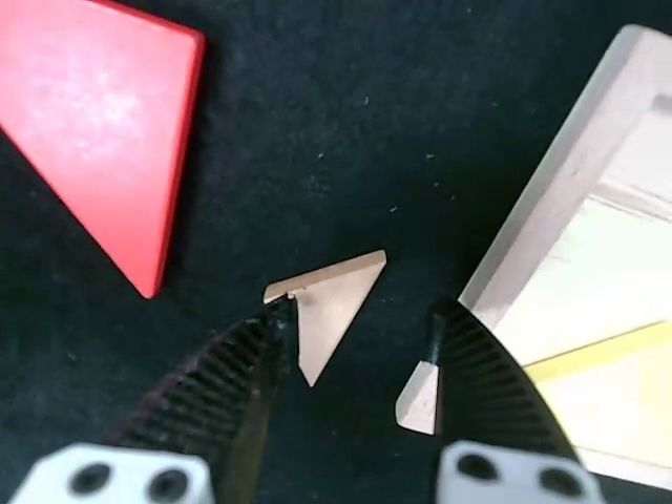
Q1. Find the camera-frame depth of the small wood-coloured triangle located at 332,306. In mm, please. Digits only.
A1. 137

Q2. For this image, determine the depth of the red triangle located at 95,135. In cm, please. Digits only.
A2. 11.0

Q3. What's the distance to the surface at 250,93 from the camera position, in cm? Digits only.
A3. 11.1

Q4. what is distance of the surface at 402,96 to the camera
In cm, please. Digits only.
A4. 11.1

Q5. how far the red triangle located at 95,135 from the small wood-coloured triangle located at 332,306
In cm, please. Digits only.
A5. 7.4

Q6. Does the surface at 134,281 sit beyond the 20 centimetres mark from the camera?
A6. No.

